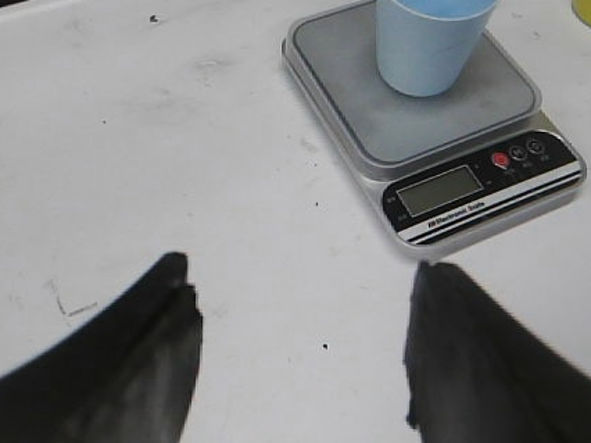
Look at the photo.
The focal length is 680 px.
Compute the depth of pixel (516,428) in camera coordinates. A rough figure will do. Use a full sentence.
From the lens, pixel (516,428) is about 3 in away.

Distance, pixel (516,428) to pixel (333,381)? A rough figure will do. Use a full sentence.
Pixel (516,428) and pixel (333,381) are 12 in apart.

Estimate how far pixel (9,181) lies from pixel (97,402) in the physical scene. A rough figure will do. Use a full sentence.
The segment joining pixel (97,402) and pixel (9,181) has a length of 16 in.

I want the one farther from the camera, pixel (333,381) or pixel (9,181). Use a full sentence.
Between pixel (9,181) and pixel (333,381), the one that lies farther from the camera is pixel (9,181).

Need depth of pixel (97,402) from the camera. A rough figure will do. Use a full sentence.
The scene depth at pixel (97,402) is 3 in.

